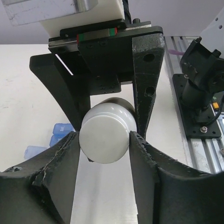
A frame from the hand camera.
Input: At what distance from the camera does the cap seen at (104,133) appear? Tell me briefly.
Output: The cap seen at (104,133) has a depth from the camera of 138 millimetres.
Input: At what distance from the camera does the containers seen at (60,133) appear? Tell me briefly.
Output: The containers seen at (60,133) has a depth from the camera of 364 millimetres.
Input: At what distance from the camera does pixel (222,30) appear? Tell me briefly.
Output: Pixel (222,30) has a depth from the camera of 299 millimetres.
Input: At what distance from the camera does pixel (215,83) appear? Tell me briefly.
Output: Pixel (215,83) has a depth from the camera of 340 millimetres.
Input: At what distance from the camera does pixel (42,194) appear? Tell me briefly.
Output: Pixel (42,194) has a depth from the camera of 63 millimetres.
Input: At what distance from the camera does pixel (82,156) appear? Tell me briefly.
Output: Pixel (82,156) has a depth from the camera of 357 millimetres.
